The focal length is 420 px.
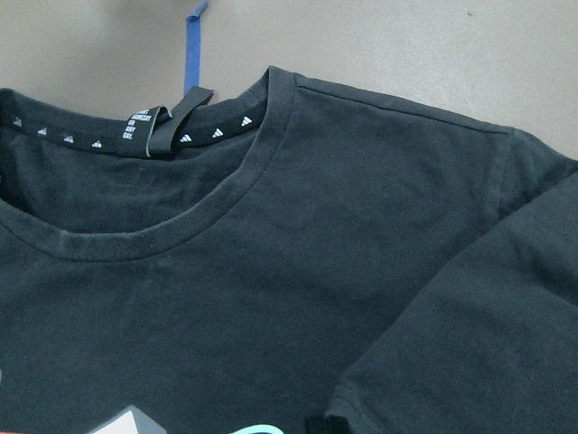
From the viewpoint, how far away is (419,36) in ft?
0.89

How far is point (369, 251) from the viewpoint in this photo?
8.83 inches

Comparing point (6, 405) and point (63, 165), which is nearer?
point (6, 405)

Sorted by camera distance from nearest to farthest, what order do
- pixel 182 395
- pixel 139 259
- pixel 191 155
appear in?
pixel 182 395 → pixel 139 259 → pixel 191 155

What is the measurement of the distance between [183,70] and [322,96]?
0.319 ft

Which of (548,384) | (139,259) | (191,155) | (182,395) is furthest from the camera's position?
(191,155)

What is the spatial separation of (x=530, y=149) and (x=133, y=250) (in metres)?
0.23

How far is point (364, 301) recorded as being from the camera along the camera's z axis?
0.22m

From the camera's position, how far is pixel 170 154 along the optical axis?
25.4 centimetres

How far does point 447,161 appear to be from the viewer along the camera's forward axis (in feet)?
0.77

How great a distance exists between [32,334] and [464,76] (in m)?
0.29

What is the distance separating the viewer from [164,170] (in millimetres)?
252

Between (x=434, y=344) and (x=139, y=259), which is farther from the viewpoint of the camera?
(x=139, y=259)

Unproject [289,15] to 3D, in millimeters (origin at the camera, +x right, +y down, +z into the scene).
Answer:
(0, -137, 287)

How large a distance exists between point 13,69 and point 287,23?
0.19 m

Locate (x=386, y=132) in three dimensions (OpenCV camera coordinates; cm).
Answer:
(5.6, -4.9, 24.5)

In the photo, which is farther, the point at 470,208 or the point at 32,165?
the point at 32,165

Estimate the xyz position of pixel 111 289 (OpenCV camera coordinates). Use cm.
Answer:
(-9.8, 4.1, 23.0)

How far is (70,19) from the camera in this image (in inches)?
11.81

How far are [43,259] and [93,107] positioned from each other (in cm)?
10.3

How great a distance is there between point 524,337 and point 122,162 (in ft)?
0.78

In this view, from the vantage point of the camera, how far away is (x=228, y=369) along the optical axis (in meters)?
0.21

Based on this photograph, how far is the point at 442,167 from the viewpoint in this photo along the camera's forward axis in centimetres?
23.5
